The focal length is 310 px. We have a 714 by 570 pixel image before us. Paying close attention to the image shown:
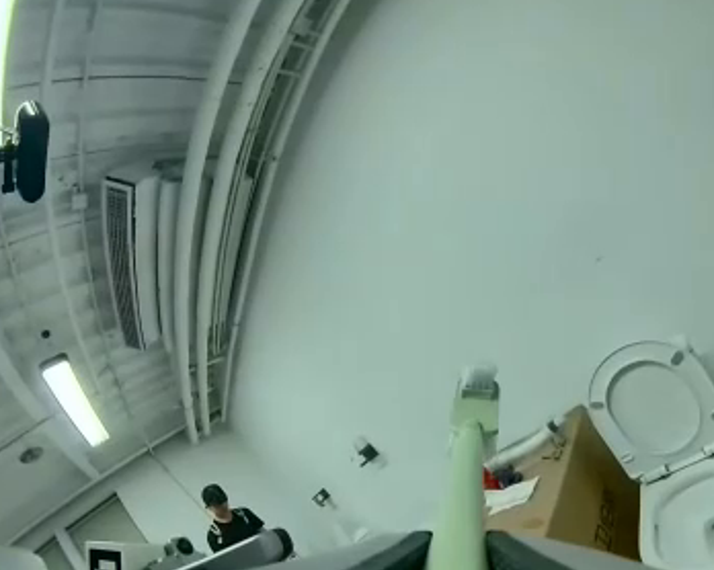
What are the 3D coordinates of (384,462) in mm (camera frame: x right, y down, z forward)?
(122, 1094, 1738)

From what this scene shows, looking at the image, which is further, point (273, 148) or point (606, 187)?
point (273, 148)

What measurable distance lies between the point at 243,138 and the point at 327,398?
1.555 metres

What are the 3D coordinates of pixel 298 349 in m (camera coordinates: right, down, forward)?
(-0.393, 0.410, 2.083)

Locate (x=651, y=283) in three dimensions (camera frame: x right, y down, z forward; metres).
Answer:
(0.884, -0.066, 0.691)

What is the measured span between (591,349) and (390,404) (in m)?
1.088

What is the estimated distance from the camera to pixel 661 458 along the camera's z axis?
19.16 inches

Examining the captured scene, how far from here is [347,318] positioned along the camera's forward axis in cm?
169.6

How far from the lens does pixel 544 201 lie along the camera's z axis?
92.9 cm

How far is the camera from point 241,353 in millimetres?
2714

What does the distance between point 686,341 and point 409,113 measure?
1286 millimetres

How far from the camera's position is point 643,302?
27.98 inches

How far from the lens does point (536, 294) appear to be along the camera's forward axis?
97.9 centimetres

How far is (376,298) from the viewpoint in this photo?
1.528 m

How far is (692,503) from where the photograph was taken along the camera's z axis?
0.371 metres

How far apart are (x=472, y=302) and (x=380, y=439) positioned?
3.532 feet

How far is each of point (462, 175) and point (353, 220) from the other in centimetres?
58.3

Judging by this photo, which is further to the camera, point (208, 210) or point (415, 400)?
point (208, 210)

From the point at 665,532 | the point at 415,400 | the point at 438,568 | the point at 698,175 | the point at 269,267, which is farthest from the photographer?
the point at 269,267

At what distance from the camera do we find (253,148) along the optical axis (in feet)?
5.974

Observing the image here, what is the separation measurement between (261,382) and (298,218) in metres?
1.447

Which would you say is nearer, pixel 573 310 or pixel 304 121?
pixel 573 310

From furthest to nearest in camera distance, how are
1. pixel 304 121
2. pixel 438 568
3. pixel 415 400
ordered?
1. pixel 304 121
2. pixel 415 400
3. pixel 438 568
